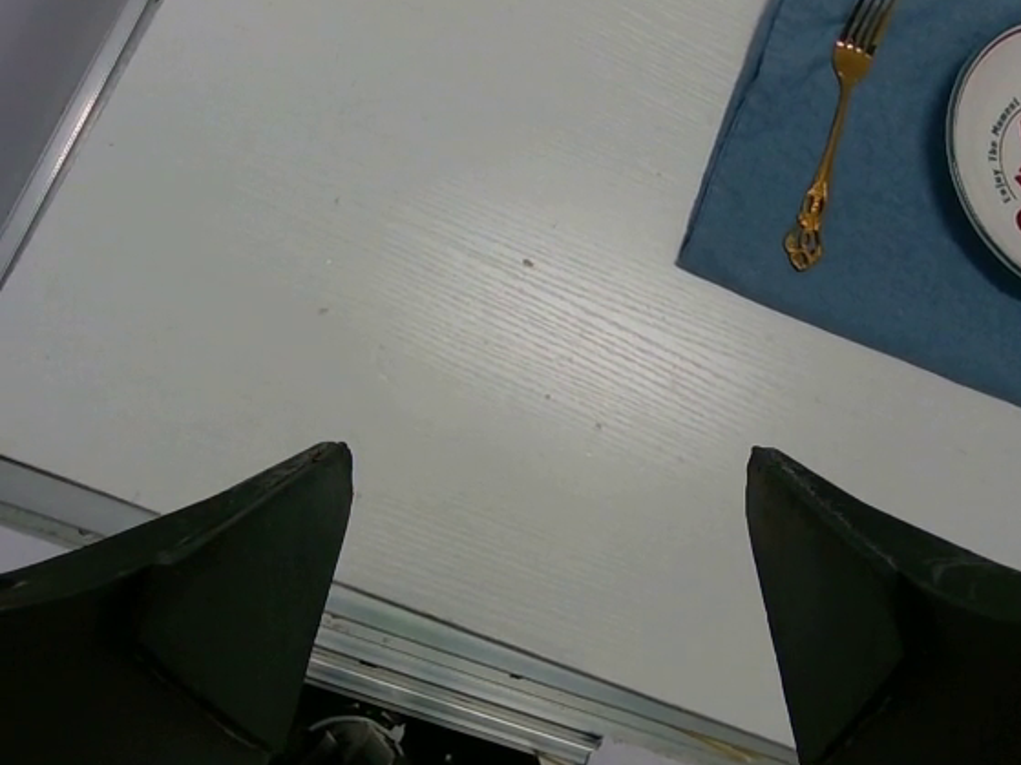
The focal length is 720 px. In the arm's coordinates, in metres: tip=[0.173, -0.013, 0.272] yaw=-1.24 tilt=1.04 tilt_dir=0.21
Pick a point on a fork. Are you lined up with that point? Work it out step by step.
Fork: at (853, 64)
Spot straight below the gripper: (464, 476)
Error right in the image ~ 0.247 m
Error up in the image ~ 0.274 m
Image right, in the arm's axes = (cos(yaw), sin(yaw)) = (cos(-1.24), sin(-1.24)) = (0.325, -0.946)
Image up, in the arm's axes = (-sin(yaw), cos(yaw)) = (0.946, 0.325)
Move = error right * image right + error up * image up = 0.247 * (0.325, -0.946) + 0.274 * (0.946, 0.325) = (0.339, -0.145) m
Target = tip + move = (0.173, -0.013) + (0.339, -0.145) = (0.512, -0.158) m
Length of the move = sqrt(0.339**2 + (-0.145)**2) = 0.369 m
Lined up (within 0.02 m)? 0.369 >= 0.02, so no
